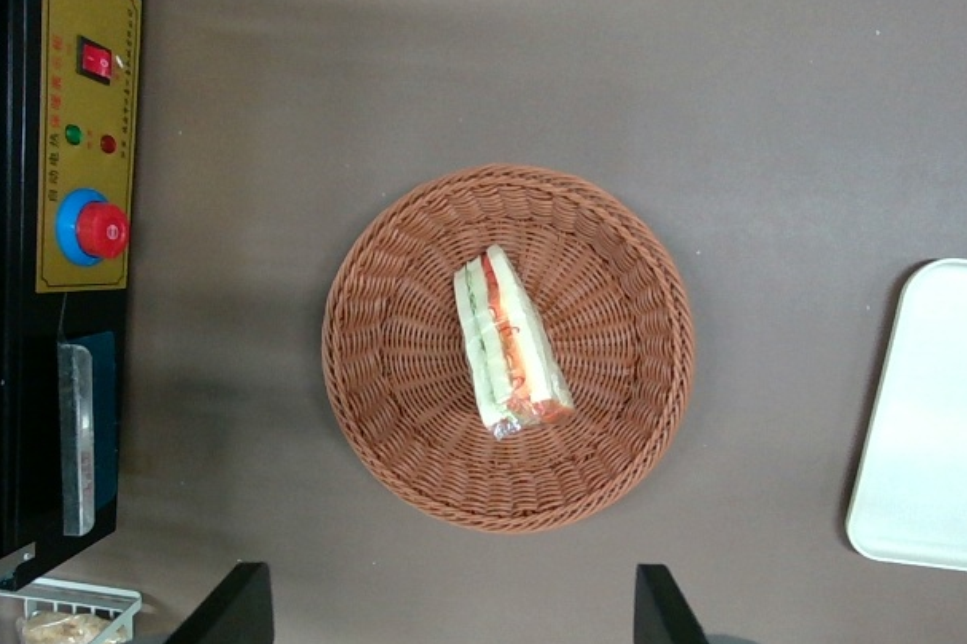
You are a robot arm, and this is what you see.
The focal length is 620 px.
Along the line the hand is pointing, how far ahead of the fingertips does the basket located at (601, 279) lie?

Roughly 360 millimetres

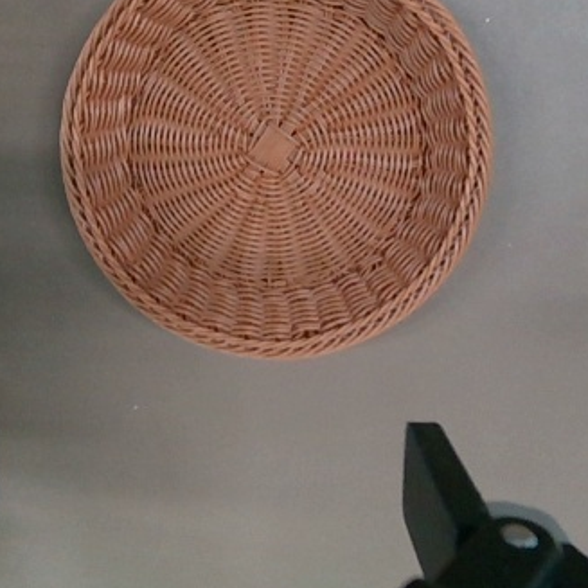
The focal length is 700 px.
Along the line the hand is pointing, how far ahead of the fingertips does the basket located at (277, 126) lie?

Roughly 362 millimetres

